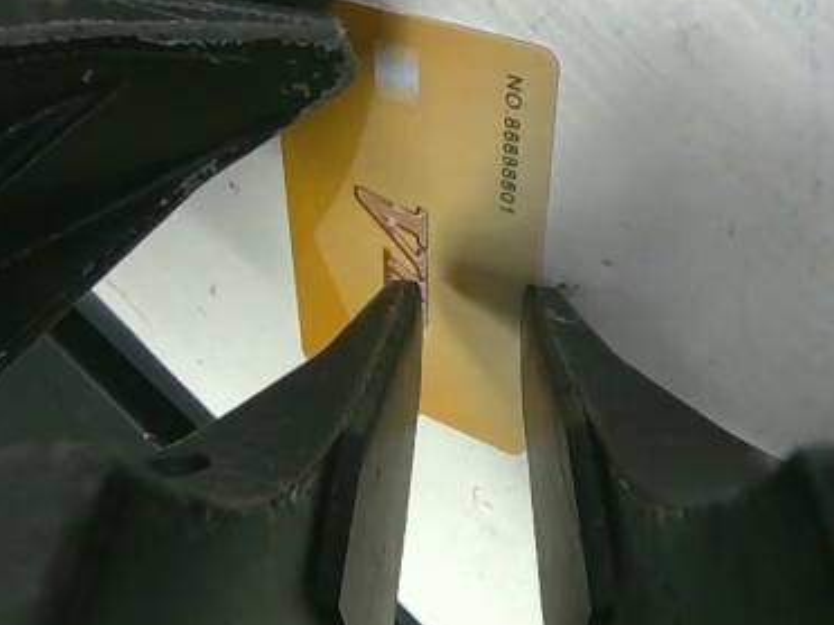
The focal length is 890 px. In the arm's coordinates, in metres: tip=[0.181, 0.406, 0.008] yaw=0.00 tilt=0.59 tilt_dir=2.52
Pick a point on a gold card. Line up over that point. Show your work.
Gold card: at (415, 178)
Going straight down, the gripper lands at: (488, 283)
Error right in the image ~ -0.014 m
Error up in the image ~ 0.017 m
Image right, in the arm's axes = (cos(yaw), sin(yaw)) = (cos(0.00), sin(0.00)) = (1.000, 0.000)
Image up, in the arm's axes = (-sin(yaw), cos(yaw)) = (0.000, 1.000)
Move = error right * image right + error up * image up = -0.014 * (1.000, 0.000) + 0.017 * (0.000, 1.000) = (-0.014, 0.017) m
Target = tip + move = (0.181, 0.406) + (-0.014, 0.017) = (0.167, 0.423) m
Distance to move = sqrt((-0.014)**2 + 0.017**2) = 0.022 m
Lined up already (within 0.02 m)? 0.022 >= 0.02, so no
